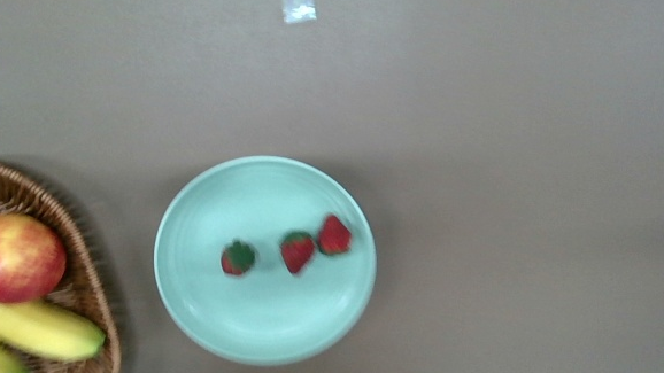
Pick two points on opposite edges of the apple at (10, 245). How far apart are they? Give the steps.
Actual span ≈ 7.1 cm
Opposite edges: (10, 214), (10, 303)
Span in pixels = 303 - 214 = 89 px
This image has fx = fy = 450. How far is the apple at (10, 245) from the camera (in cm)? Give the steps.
Distance = focal length × actual span / span in pixels = 450 × 7.1 / 89 = 35.9 cm
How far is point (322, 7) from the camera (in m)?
0.36
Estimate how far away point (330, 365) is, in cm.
46.0
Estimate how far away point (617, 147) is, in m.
0.41
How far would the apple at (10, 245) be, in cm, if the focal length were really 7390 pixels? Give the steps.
Distance = focal length × actual span / span in pixels = 7390 × 7.1 / 89 = 589.5 cm
